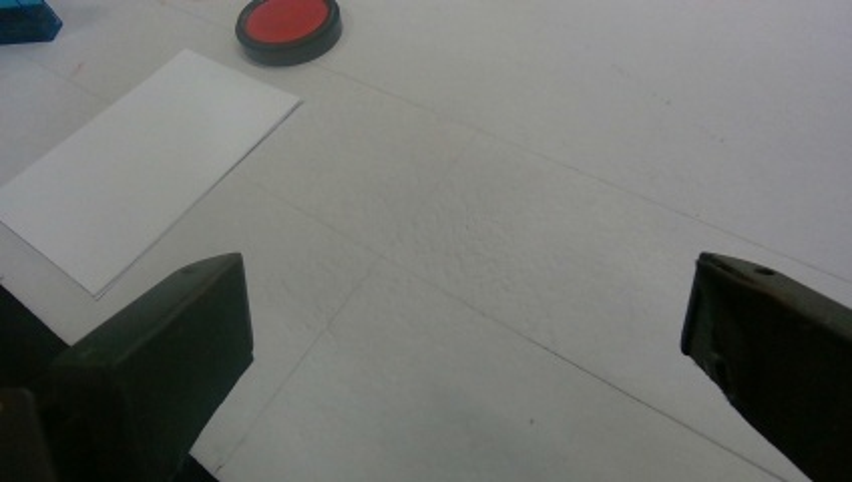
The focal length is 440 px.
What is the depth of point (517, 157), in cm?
22.9
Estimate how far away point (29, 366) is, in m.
0.187
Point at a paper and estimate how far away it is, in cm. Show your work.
Pixel: (141, 167)
Edge pixels: (39, 251), (233, 71)
Size in the image = sqrt((233 - 39)^2 + (251 - 71)^2) = 265 px
True size ≈ 14.7 cm
Distance from the camera = focal length * true size / size in the image = 440 * 14.7 / 265 = 24.4 cm
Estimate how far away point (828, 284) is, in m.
0.183
